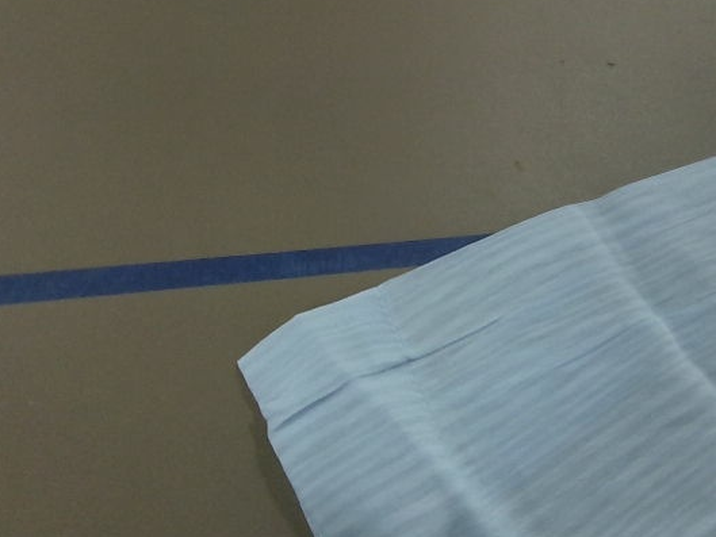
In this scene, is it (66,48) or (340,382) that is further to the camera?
(66,48)

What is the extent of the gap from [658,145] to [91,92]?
21.3 centimetres

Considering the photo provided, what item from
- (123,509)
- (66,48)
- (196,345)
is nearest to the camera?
(123,509)

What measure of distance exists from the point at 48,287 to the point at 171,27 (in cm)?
11.5

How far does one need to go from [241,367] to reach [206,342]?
14mm

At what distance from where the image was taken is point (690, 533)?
172 mm

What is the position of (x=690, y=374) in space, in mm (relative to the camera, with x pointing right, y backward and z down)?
(106, -195, 33)

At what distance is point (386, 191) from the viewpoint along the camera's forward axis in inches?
8.73

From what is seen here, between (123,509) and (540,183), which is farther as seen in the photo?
(540,183)

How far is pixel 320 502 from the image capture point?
0.170m

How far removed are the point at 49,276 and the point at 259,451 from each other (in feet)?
0.280

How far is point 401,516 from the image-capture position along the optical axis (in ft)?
0.549

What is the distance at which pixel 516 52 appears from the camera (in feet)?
0.850

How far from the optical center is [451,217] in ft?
0.718

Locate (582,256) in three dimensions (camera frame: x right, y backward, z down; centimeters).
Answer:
(7.7, -21.3, -0.4)

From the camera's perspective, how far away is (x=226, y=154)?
0.734 ft

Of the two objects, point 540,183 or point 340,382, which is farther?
point 540,183

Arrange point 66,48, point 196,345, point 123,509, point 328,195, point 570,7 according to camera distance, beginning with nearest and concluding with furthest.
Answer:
1. point 123,509
2. point 196,345
3. point 328,195
4. point 66,48
5. point 570,7

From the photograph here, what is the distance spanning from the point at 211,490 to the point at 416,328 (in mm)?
76

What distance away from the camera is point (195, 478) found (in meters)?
0.173

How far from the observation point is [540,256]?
211mm

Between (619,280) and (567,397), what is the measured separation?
47 mm

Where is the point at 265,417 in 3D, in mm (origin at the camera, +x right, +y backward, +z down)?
(-26, -180, 43)
